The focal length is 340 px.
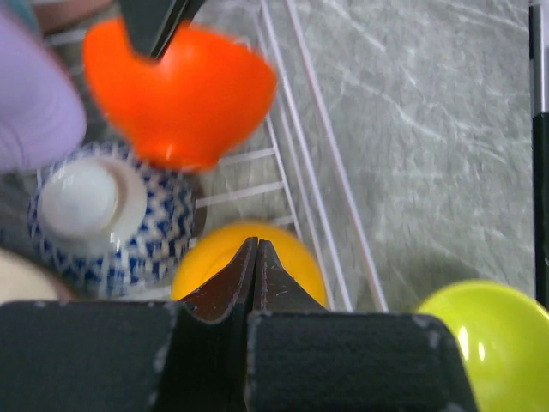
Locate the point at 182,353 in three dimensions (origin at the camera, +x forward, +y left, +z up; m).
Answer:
(0.038, 0.010, -0.017)

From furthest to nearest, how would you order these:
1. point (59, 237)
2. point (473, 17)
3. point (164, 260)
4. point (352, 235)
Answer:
point (473, 17), point (352, 235), point (164, 260), point (59, 237)

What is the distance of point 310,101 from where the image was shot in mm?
305

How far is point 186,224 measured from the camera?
24.5 centimetres

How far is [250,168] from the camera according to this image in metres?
0.291

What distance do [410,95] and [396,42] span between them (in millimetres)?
57

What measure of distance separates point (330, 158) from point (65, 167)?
0.660 ft

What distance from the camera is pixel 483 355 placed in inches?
9.43

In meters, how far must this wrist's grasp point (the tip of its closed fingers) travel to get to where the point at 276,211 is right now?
0.136

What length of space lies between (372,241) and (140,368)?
26.6cm

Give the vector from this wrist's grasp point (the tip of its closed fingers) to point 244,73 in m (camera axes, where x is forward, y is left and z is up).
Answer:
(0.018, 0.009, 0.085)

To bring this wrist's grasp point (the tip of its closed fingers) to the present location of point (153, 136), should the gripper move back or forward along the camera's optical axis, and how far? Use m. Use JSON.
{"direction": "forward", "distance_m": 0.025}

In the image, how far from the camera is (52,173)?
8.53 inches

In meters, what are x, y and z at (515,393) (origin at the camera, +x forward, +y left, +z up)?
(0.227, -0.165, -0.126)

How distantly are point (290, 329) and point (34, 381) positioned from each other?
0.076 ft

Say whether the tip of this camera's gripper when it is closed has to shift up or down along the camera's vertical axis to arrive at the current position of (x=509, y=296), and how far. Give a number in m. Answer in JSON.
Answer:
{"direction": "down", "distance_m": 0.040}

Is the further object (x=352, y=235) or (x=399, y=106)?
(x=399, y=106)

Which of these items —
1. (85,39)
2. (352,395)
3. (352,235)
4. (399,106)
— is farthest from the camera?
(399,106)

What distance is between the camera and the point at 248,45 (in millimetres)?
317

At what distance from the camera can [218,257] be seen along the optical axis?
20.1 cm

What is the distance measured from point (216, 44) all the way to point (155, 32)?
2.7 cm

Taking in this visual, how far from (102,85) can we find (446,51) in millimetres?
306

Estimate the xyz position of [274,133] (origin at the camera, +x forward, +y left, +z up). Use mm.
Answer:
(298, -1, 66)

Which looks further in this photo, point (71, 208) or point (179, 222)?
point (179, 222)

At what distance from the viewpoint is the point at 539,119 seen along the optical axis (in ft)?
0.992

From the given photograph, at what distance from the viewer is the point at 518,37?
1.055 feet

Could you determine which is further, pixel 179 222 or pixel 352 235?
pixel 352 235
